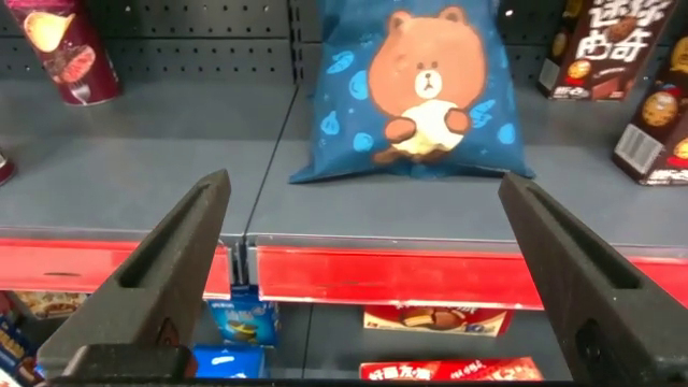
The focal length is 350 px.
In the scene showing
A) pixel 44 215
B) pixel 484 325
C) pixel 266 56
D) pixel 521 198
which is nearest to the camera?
pixel 521 198

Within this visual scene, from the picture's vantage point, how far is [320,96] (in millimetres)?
256

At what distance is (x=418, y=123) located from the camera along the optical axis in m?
0.231

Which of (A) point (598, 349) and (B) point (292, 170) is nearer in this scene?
(A) point (598, 349)

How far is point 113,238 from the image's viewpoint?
256 mm

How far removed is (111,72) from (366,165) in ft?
1.199

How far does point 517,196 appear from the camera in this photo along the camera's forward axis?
11.3 centimetres

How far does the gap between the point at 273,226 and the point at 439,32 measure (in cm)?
16.6

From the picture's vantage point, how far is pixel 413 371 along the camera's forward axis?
0.461 metres

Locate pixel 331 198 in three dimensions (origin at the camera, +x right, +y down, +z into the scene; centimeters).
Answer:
(-0.8, 0.3, 26.7)

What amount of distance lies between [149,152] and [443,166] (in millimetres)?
264

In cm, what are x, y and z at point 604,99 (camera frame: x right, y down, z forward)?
(30.3, -10.9, 40.3)

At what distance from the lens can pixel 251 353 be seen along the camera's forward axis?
480mm

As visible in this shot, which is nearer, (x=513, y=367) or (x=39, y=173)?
(x=39, y=173)

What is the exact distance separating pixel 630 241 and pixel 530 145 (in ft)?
0.409

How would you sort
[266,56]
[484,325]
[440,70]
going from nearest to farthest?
[440,70], [266,56], [484,325]

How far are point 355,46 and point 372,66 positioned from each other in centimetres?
2.2

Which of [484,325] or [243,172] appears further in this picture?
[484,325]

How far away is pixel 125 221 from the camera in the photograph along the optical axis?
26.0 cm

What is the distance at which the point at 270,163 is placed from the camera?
1.011 feet

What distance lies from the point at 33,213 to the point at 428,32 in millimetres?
320

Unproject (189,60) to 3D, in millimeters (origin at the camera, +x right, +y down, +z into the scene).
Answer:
(-189, -166, 437)

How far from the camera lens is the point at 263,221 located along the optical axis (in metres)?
0.250
